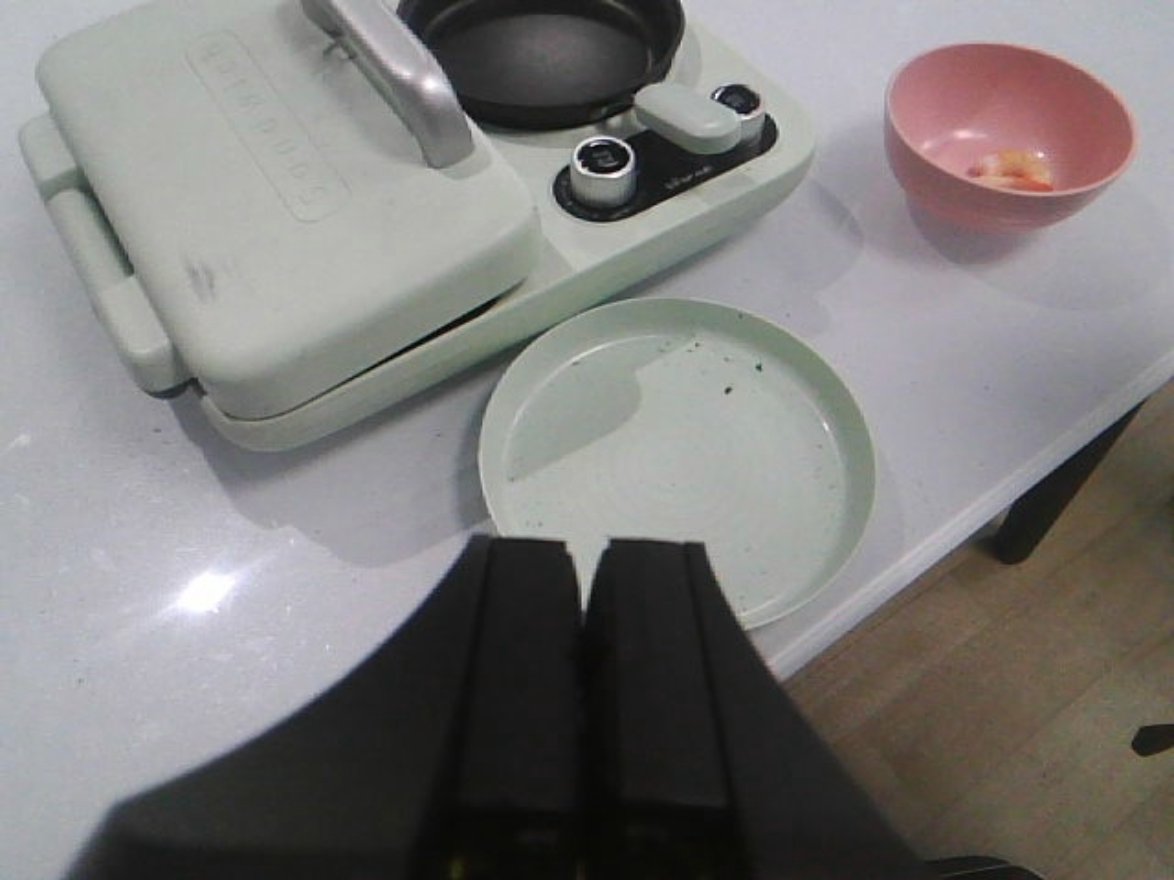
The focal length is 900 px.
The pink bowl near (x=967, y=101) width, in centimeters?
13.5 centimetres
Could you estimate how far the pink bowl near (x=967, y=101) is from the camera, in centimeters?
55.5 centimetres
